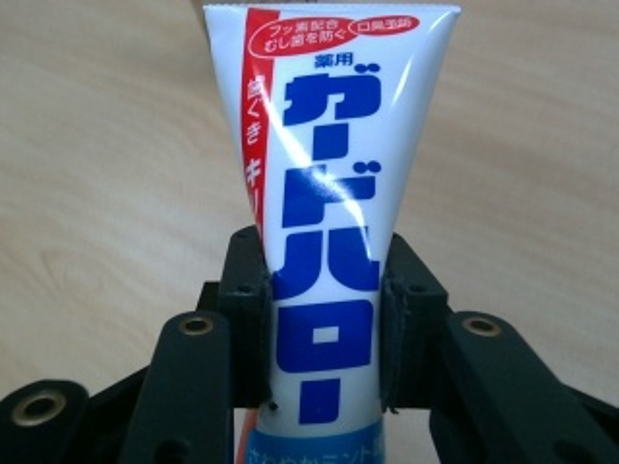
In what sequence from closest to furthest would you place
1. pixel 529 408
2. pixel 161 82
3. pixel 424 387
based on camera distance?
pixel 529 408 → pixel 424 387 → pixel 161 82

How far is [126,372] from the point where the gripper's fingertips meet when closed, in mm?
122

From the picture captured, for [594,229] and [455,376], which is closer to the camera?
[455,376]

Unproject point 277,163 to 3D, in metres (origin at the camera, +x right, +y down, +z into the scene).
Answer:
(-0.007, -0.014, 0.083)

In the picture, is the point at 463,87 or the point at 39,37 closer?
the point at 463,87

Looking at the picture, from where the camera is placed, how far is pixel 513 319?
0.180 metres

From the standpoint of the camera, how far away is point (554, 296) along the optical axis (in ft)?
0.602

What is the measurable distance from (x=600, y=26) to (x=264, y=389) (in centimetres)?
28.9

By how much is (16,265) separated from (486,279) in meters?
0.237

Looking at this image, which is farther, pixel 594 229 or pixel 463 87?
pixel 463 87

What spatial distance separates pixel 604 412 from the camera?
6.5 centimetres

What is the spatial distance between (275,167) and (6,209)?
0.229 m

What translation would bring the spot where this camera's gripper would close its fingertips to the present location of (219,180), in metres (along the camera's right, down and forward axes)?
(-0.049, -0.035, 0.116)

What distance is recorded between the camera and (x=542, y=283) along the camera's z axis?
0.187m

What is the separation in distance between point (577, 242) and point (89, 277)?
232 mm

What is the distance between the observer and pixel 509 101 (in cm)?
23.5

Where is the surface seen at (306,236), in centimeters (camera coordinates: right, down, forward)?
(-0.1, 0.1, 8.3)

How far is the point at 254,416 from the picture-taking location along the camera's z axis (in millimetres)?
80

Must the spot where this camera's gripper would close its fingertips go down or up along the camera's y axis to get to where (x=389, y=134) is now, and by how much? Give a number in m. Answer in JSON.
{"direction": "up", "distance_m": 0.026}

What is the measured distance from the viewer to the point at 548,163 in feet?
0.703

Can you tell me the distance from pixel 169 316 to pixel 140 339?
1.7 centimetres

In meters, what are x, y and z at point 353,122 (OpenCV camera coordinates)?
(0.008, -0.021, 0.082)

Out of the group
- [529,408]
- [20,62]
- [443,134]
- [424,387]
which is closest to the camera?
[529,408]

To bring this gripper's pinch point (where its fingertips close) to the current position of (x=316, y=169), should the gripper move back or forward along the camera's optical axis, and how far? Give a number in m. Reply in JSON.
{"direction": "back", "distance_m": 0.030}

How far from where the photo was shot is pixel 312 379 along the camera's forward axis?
7.9cm

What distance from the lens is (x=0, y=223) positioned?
0.755ft

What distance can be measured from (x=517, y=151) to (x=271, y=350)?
18.9cm
